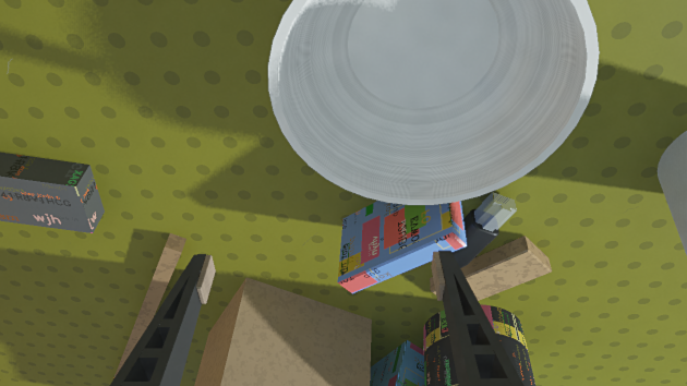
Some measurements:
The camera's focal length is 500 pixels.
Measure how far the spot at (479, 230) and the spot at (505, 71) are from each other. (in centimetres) around 7.9 centimeters
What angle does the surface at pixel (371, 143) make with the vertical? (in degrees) around 35 degrees
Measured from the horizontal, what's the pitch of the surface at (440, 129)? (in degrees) around 43 degrees
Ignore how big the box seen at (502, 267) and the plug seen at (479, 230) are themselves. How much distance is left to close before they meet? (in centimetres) around 0.8 centimeters
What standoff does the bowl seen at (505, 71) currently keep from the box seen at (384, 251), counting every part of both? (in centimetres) around 1.1 centimeters
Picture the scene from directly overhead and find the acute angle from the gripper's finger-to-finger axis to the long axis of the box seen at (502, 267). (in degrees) around 43 degrees
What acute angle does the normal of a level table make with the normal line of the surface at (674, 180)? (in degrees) around 85 degrees
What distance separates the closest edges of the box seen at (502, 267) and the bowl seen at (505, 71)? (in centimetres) around 7.3 centimeters
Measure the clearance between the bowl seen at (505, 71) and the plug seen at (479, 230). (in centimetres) around 3.6 centimeters
